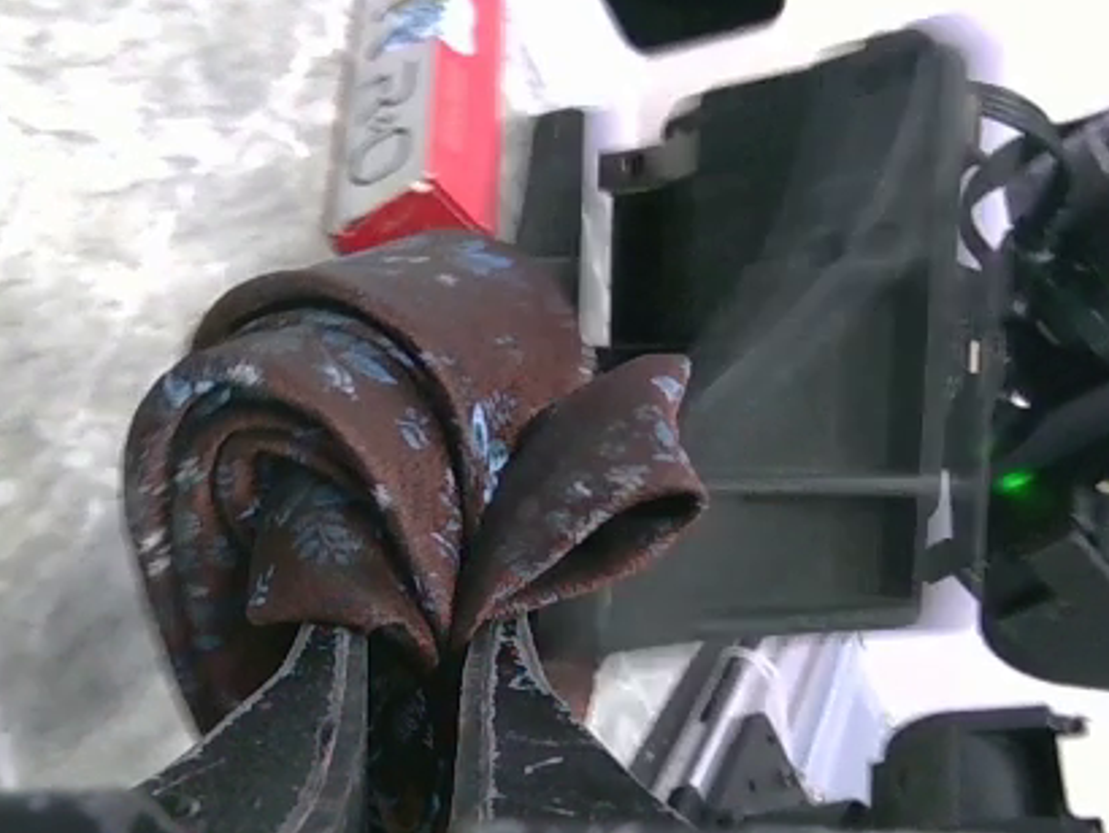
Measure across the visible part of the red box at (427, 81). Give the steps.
Actual size ~ 6.5 cm
Edges: (345, 76), (501, 86)
Apparent size = sqrt((501 - 345)**2 + (86 - 76)**2) = 156 px
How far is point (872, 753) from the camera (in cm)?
66.7
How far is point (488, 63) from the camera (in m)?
0.440
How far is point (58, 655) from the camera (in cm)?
25.5
